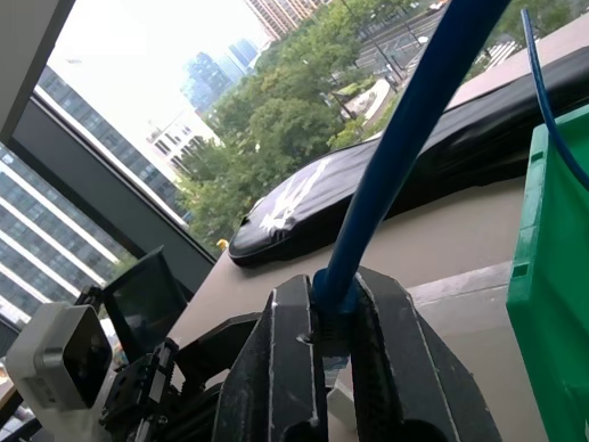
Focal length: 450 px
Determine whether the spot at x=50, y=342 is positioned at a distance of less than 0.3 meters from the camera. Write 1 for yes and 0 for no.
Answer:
1
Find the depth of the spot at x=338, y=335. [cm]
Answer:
8.8 centimeters
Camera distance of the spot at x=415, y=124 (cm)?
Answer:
6.3 centimeters
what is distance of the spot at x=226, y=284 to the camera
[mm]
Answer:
669 millimeters
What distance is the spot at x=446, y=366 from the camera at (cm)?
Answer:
6.7 centimeters
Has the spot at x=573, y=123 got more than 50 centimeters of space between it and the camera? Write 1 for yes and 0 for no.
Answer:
0
